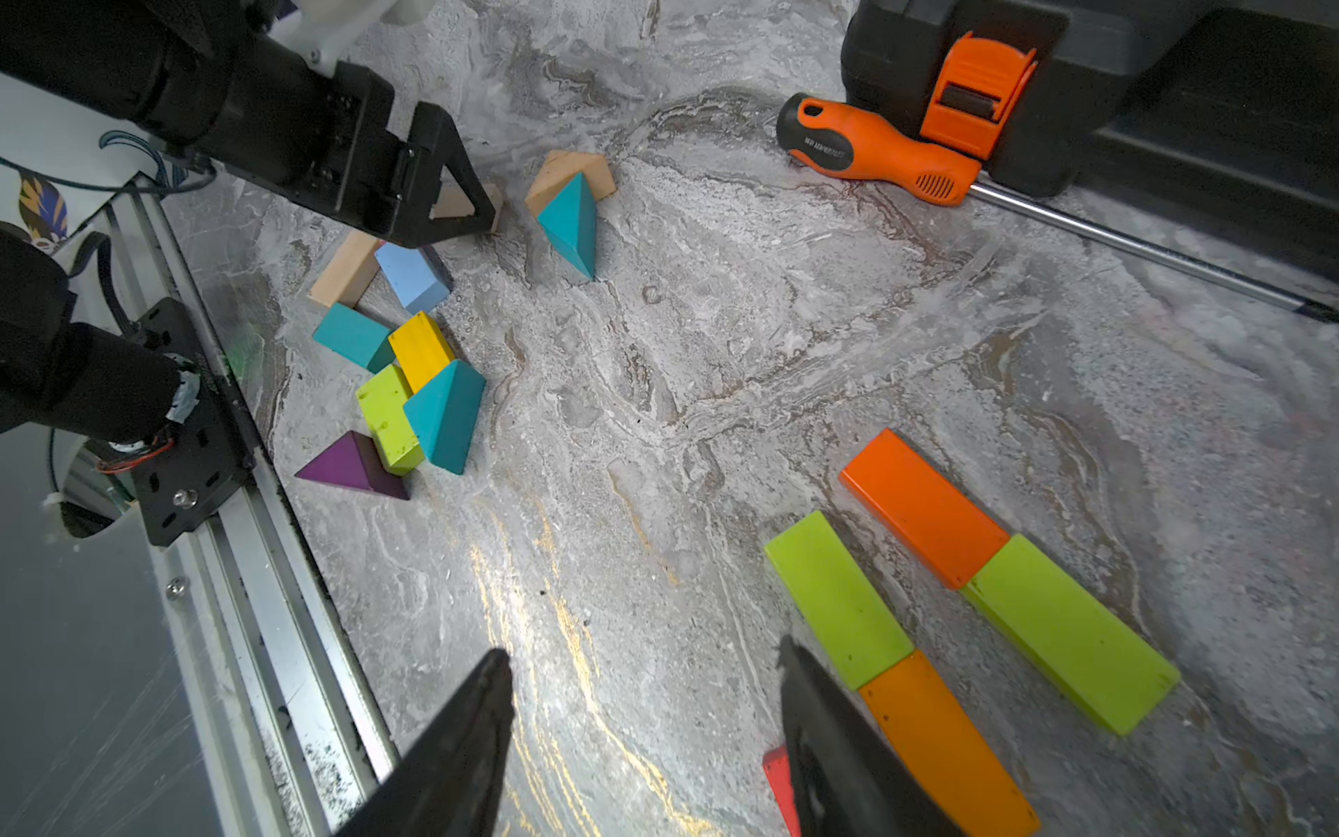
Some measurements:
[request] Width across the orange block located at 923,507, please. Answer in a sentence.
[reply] The width across the orange block located at 923,507 works out to 3.1 cm.
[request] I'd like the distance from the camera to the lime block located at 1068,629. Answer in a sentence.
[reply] The range from the camera to the lime block located at 1068,629 is 17.1 cm.
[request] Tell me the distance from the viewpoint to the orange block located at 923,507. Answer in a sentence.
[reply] The distance from the camera to the orange block located at 923,507 is 19.6 cm.
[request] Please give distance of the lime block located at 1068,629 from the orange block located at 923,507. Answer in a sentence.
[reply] A string stretched from the lime block located at 1068,629 to the orange block located at 923,507 would measure 5.9 cm.
